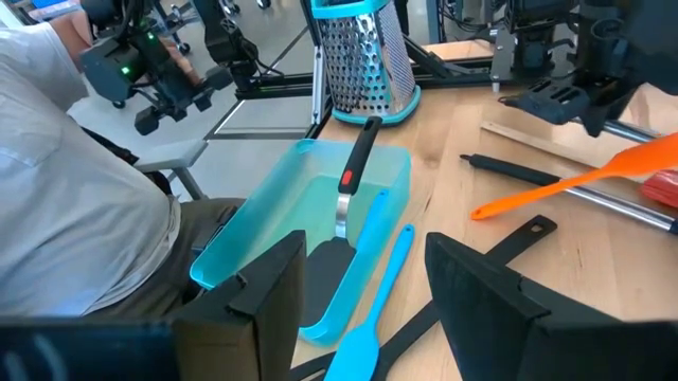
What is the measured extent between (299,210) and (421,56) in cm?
35.7

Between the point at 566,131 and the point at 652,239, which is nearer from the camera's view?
the point at 652,239

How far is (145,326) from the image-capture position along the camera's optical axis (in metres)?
0.034

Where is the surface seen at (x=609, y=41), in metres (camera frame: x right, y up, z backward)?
(0.240, 0.130, -0.300)

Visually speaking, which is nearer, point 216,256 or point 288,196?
point 216,256

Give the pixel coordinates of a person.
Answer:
(73, 212)

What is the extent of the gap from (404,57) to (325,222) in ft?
0.987

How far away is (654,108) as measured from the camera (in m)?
0.460

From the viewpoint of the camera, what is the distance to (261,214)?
1.601 feet

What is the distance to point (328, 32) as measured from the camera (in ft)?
1.784

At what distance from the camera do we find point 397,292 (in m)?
0.377

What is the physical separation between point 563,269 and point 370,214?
0.732 ft

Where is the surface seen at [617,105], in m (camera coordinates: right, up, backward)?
(0.291, 0.087, -0.354)

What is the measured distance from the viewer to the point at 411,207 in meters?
0.458

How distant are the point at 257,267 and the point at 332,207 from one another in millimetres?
419

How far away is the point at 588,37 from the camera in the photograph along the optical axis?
314mm

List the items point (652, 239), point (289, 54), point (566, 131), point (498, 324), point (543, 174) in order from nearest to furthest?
1. point (498, 324)
2. point (652, 239)
3. point (543, 174)
4. point (566, 131)
5. point (289, 54)

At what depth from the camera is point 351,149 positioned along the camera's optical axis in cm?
49.0
